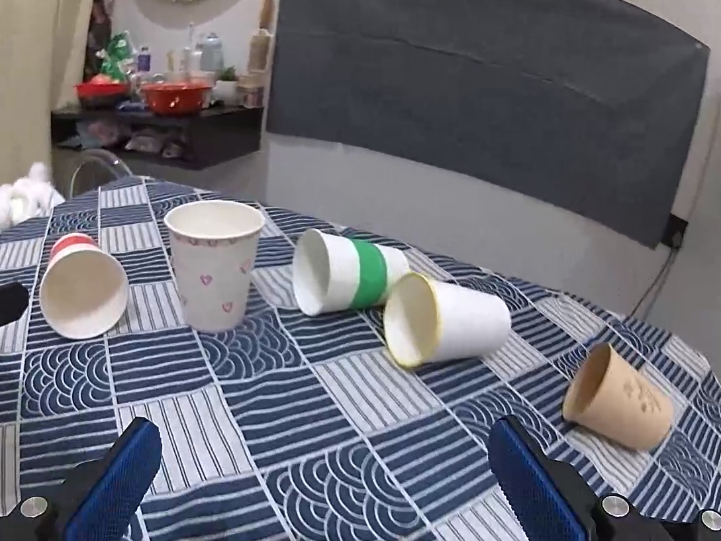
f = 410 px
the yellow-rimmed cup at (432,321), width
Use a full sentence. -> The physical width of the yellow-rimmed cup at (432,321) comes out to 6.0 cm.
Estimate depth: the heart-print cup at (204,258). Use a full sentence. -> Judging by eye, the heart-print cup at (204,258) is 27.3 cm from the camera.
Measure the straight-line distance from the heart-print cup at (204,258) to the brown cup at (609,398). Use a full sentence. -> The segment joining the heart-print cup at (204,258) and the brown cup at (609,398) has a length of 31.1 cm.
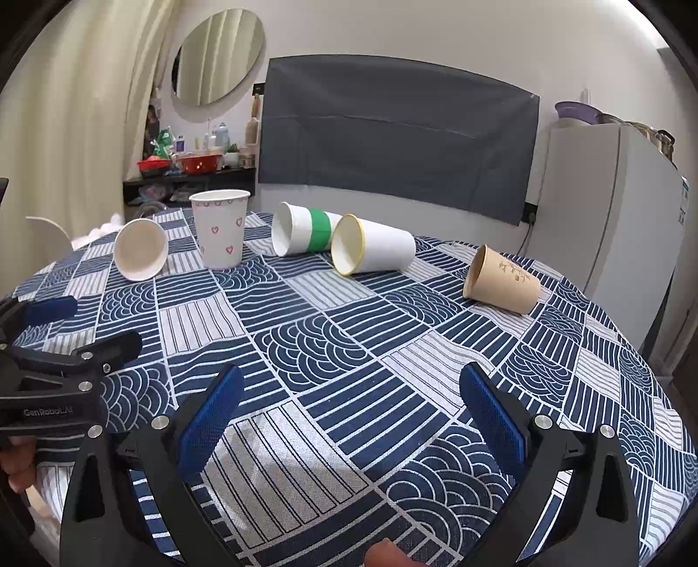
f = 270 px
Estimate depth: the heart-print cup at (219,211). Use a full sentence. -> Judging by eye, the heart-print cup at (219,211) is 26.0 cm from the camera.
Measure the straight-line distance from the yellow-rimmed cup at (362,244) to the heart-print cup at (219,211). Use a full sentence. -> The segment joining the yellow-rimmed cup at (362,244) and the heart-print cup at (219,211) has a length of 16.2 cm.
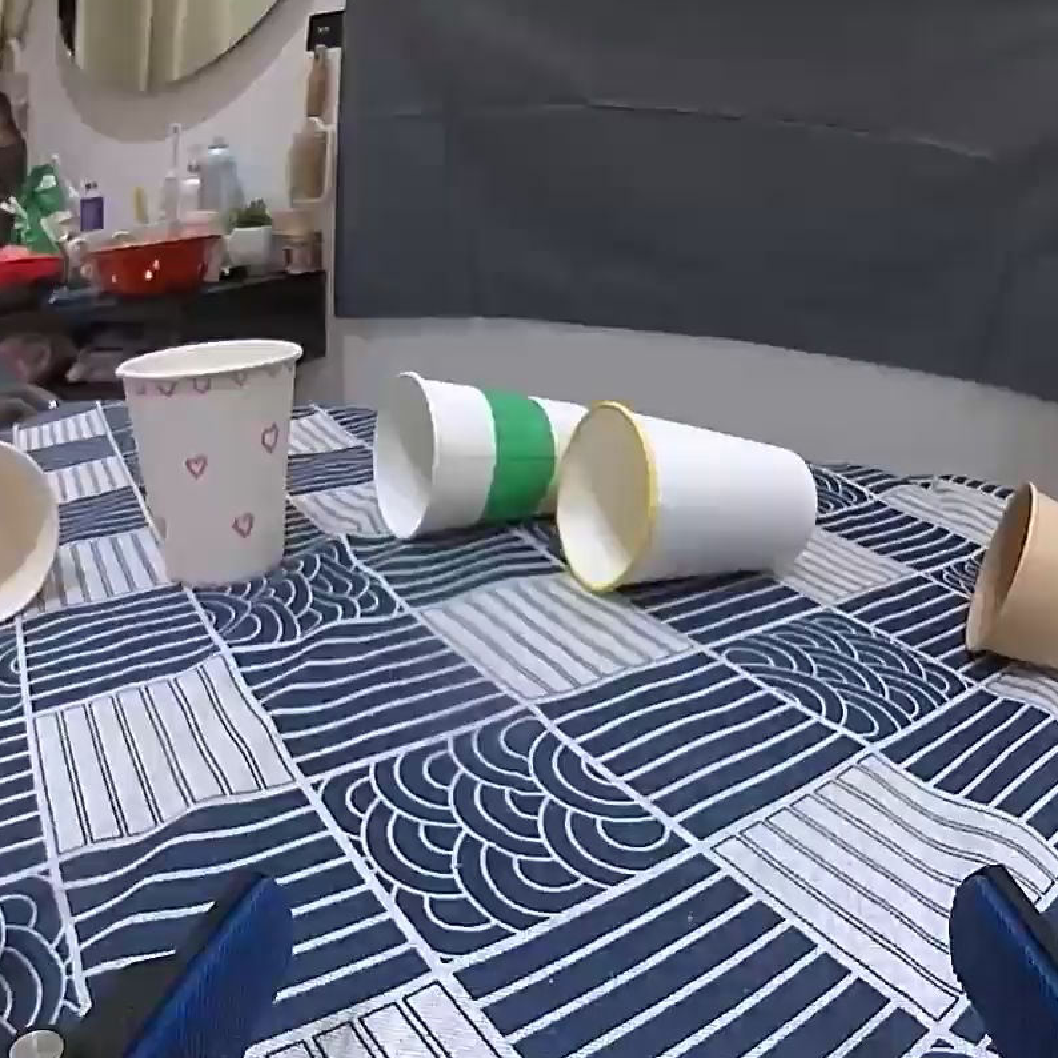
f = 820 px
Estimate depth: the heart-print cup at (209,407). Use a full sentence. -> Judging by eye, the heart-print cup at (209,407) is 25.9 cm from the camera.
Measure the straight-line distance from the heart-print cup at (209,407) to the yellow-rimmed cup at (653,496). Use a full sentence. -> The segment joining the heart-print cup at (209,407) and the yellow-rimmed cup at (653,496) has a length of 16.3 cm.
